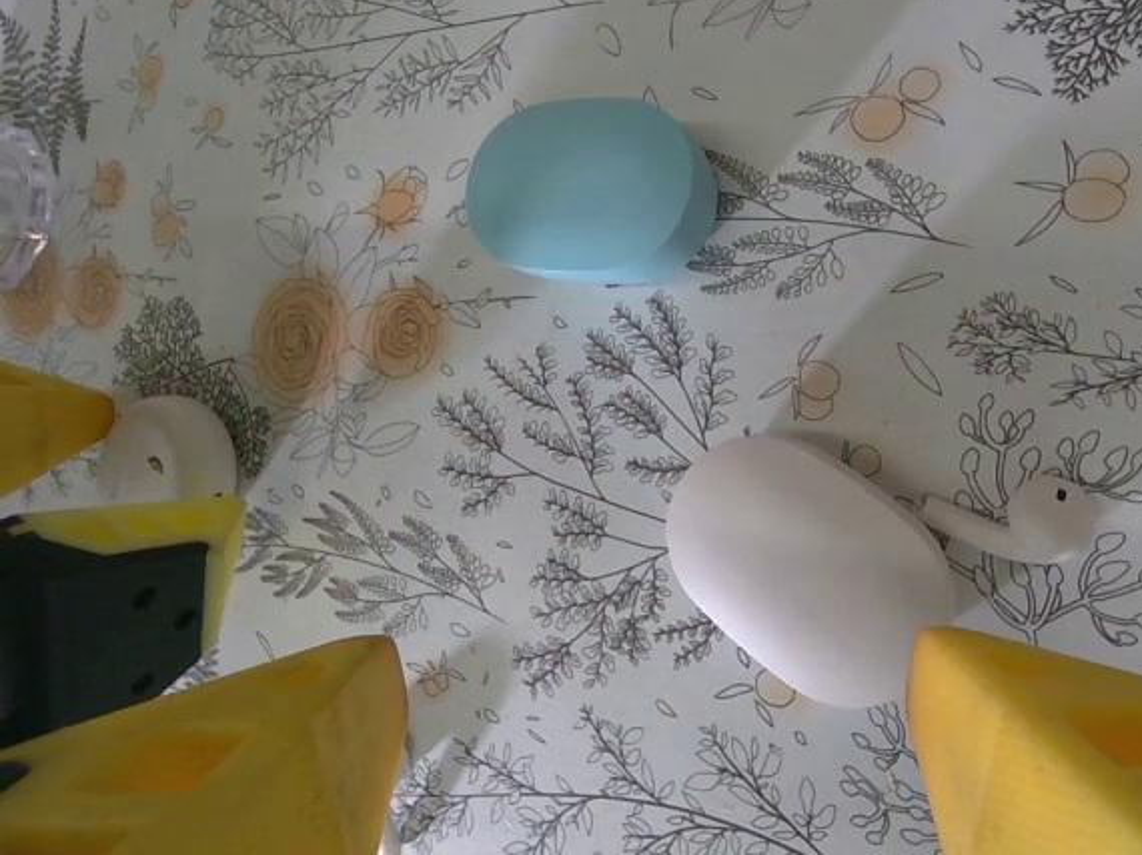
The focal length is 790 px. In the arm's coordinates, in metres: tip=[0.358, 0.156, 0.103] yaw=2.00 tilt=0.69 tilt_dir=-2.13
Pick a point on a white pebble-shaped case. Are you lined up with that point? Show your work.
White pebble-shaped case: at (812, 565)
Where the gripper would land if lowered straight down: (784, 597)
Error right in the picture ≈ 0.005 m
Error up in the picture ≈ 0.006 m
Picture right, in the arm's axes = (cos(yaw), sin(yaw)) = (cos(2.00), sin(2.00)) = (-0.416, 0.909)
Picture up, in the arm's axes = (-sin(yaw), cos(yaw)) = (-0.909, -0.416)
Move = error right × picture right + error up × picture up = 0.005 × (-0.416, 0.909) + 0.006 × (-0.909, -0.416) = (-0.008, 0.002) m
New position = tip + move = (0.358, 0.156) + (-0.008, 0.002) = (0.350, 0.158) m
Length of the move = √((-0.008)² + 0.002²) = 0.008 m
Lined up (within 0.02 m)? 0.008 < 0.02, so yes
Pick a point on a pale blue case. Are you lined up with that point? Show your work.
Pale blue case: at (592, 189)
Where the gripper would land if lowered straight down: (784, 597)
Error right in the picture ≈ -0.040 m
Error up in the picture ≈ 0.085 m
Picture right, in the arm's axes = (cos(yaw), sin(yaw)) = (cos(2.00), sin(2.00)) = (-0.416, 0.909)
Picture up, in the arm's axes = (-sin(yaw), cos(yaw)) = (-0.909, -0.416)
Move = error right × picture right + error up × picture up = -0.040 × (-0.416, 0.909) + 0.085 × (-0.909, -0.416) = (-0.061, -0.072) m
New position = tip + move = (0.358, 0.156) + (-0.061, -0.072) = (0.297, 0.084) m
Length of the move = √((-0.061)² + (-0.072)²) = 0.094 m
Lined up (within 0.02 m)? 0.094 ≥ 0.02, so no
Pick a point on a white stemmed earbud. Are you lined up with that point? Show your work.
White stemmed earbud: at (1022, 519)
Where the gripper would land if lowered straight down: (784, 597)
Error right in the picture ≈ 0.042 m
Error up in the picture ≈ 0.014 m
Picture right, in the arm's axes = (cos(yaw), sin(yaw)) = (cos(2.00), sin(2.00)) = (-0.416, 0.909)
Picture up, in the arm's axes = (-sin(yaw), cos(yaw)) = (-0.909, -0.416)
Move = error right × picture right + error up × picture up = 0.042 × (-0.416, 0.909) + 0.014 × (-0.909, -0.416) = (-0.030, 0.032) m
New position = tip + move = (0.358, 0.156) + (-0.030, 0.032) = (0.328, 0.188) m
Length of the move = √((-0.030)² + 0.032²) = 0.044 m
Lined up (within 0.02 m)? 0.044 ≥ 0.02, so no
